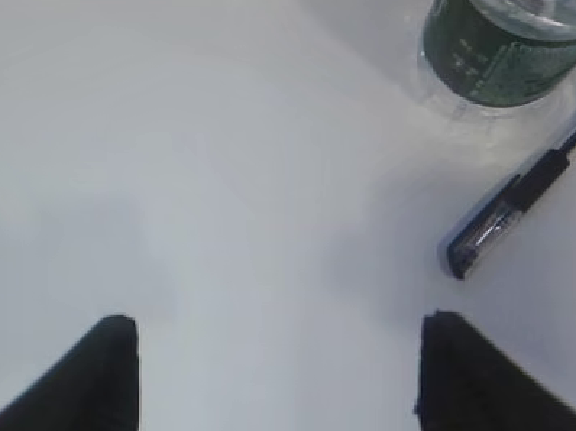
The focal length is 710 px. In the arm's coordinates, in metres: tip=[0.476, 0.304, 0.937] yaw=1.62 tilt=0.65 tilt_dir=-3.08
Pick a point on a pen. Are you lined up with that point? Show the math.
Pen: pixel (523, 190)
Spot straight below the gripper: (274, 376)
Offset right in the image ≈ 0.101 m
Offset up in the image ≈ 0.075 m
Image right, in the arm's axes = (cos(yaw), sin(yaw)) = (cos(1.62), sin(1.62)) = (-0.049, 0.999)
Image up, in the arm's axes = (-sin(yaw), cos(yaw)) = (-0.999, -0.049)
Move = offset right * image right + offset up * image up = 0.101 * (-0.049, 0.999) + 0.075 * (-0.999, -0.049) = (-0.080, 0.097) m
Target = tip + move = (0.476, 0.304) + (-0.080, 0.097) = (0.396, 0.401) m
Distance to move = sqrt((-0.080)^2 + 0.097^2) = 0.126 m
Lined up (within 0.02 m)? 0.126 >= 0.02, so no
